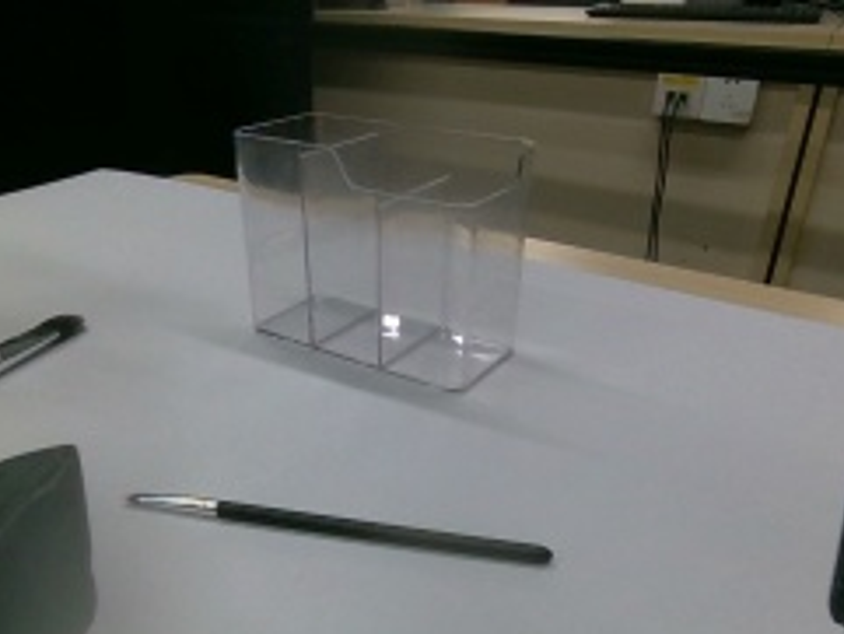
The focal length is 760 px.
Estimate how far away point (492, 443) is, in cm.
30.6
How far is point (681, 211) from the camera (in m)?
1.466
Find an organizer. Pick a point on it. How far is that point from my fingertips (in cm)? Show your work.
Where the fingertips would meet: at (450, 463), depth: about 11.2 cm
Organizer: at (383, 201), depth: about 31.3 cm
Forward = object depth - fingertip depth = 31.3 - 11.2 = 20.1 cm
Right of the fingertips: about -1.2 cm
Down from the fingertips: about -9.6 cm
Distance = sqrt(forward^2 + right^2 + down^2) = sqrt(20.1^2 + (-1.2)^2 + (-9.6)^2) = 22.3 cm
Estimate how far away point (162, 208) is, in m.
0.592
